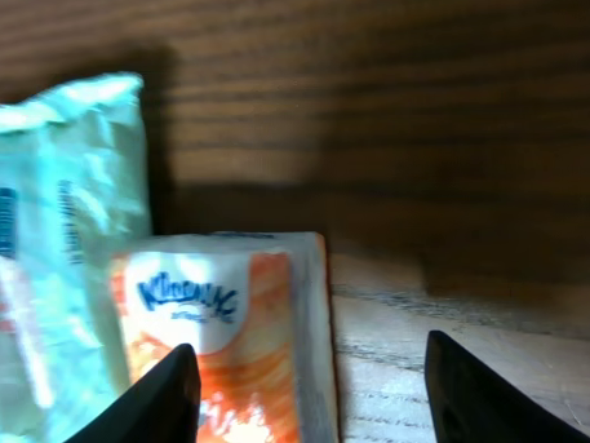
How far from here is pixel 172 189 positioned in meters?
0.132

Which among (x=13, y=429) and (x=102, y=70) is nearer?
(x=13, y=429)

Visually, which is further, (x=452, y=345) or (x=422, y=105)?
(x=422, y=105)

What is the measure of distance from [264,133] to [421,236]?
0.052 metres

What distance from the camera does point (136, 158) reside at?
0.381 feet

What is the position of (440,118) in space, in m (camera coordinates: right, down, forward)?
(0.036, -0.026, 0.103)

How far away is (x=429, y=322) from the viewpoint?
112mm

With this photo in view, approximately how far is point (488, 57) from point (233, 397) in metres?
0.100

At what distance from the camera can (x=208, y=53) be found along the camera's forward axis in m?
0.121

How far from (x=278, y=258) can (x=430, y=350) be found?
0.040m

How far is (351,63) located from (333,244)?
1.91 inches

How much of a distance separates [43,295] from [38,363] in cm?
1.8

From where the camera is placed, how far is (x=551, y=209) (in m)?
0.098

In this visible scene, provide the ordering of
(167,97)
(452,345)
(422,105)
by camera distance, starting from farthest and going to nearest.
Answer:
(167,97), (422,105), (452,345)

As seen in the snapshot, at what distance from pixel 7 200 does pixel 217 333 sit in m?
0.064

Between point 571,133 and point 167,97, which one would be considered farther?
point 167,97

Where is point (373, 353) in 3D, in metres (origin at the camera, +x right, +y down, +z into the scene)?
(0.023, 0.038, 0.119)

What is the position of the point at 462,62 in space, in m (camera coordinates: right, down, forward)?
(0.040, -0.038, 0.100)

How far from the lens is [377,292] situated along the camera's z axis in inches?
4.56

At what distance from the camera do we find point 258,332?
0.097 metres

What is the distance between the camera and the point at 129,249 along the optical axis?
0.369 feet

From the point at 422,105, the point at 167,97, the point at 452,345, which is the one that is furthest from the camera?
the point at 167,97

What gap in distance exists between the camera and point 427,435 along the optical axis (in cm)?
11.8
